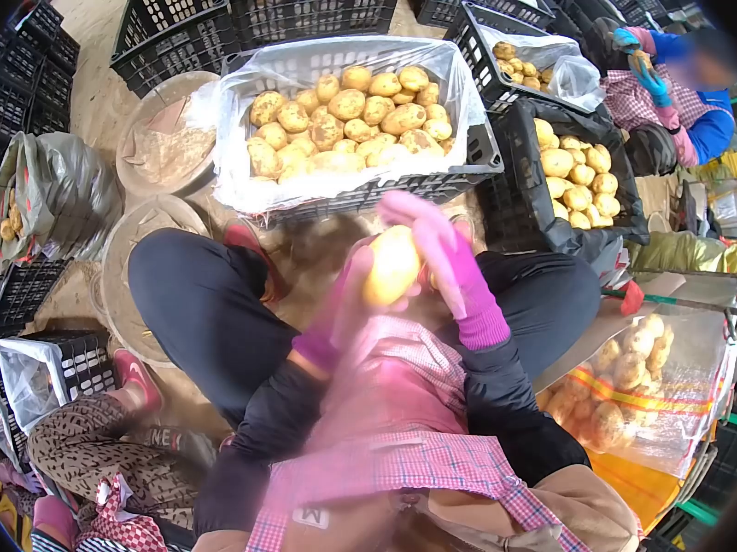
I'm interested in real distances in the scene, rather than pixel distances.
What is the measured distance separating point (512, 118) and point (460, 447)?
0.628 meters

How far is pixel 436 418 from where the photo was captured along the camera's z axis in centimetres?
33.7

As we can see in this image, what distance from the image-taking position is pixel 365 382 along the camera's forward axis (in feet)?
1.192

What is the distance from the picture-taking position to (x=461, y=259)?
10.68 inches

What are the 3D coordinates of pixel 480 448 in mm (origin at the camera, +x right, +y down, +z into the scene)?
(119, 181, 243)

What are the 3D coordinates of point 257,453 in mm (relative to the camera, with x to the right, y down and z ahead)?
(-127, 207, 265)

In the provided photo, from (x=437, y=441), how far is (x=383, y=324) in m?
0.197

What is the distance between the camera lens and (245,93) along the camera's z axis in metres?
0.478

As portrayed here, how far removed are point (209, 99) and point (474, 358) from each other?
59.5 cm

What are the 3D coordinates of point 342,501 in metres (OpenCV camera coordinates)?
(-0.018, 0.173, 0.167)

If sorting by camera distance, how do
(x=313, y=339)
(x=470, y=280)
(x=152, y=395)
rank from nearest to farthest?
1. (x=470, y=280)
2. (x=313, y=339)
3. (x=152, y=395)

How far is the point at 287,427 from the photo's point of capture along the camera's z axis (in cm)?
28.8

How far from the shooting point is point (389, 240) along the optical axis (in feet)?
0.904

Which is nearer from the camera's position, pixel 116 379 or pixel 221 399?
pixel 221 399

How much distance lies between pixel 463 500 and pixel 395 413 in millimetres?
162

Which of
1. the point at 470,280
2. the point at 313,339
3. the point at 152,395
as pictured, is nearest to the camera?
the point at 470,280

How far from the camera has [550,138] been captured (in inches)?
19.97

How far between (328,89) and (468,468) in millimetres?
693

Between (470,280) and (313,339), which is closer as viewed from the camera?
(470,280)

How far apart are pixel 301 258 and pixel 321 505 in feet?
1.886

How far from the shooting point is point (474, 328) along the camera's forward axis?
11.55 inches

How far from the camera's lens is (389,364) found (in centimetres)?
38.7

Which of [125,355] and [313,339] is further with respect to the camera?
[125,355]
